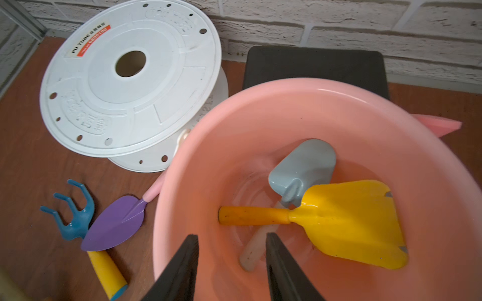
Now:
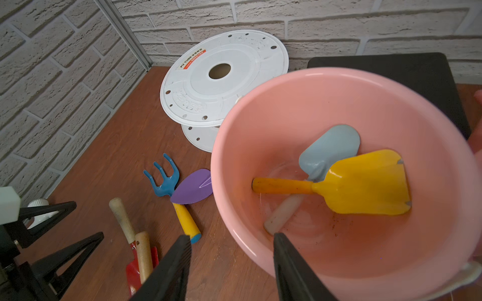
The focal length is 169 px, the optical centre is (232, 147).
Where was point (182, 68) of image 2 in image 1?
[75, 54]
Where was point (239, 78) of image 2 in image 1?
[158, 77]
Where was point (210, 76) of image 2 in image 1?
[117, 71]
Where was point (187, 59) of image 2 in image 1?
[83, 39]
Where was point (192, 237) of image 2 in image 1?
[114, 293]
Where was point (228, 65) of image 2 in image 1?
[143, 55]
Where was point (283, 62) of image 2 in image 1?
[215, 55]
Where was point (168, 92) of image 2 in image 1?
[53, 95]
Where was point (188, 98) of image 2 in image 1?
[84, 107]
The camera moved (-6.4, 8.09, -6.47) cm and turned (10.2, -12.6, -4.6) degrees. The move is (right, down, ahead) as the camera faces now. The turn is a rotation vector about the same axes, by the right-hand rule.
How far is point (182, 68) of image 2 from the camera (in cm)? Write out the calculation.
In image 1: (75, 54)
Lens distortion: small, but non-square pixels can throw off triangulation
Depth ≈ 44.5 cm
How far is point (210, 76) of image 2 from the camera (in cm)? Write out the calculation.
In image 1: (117, 71)
Lens distortion: small, but non-square pixels can throw off triangulation
Depth ≈ 40.6 cm
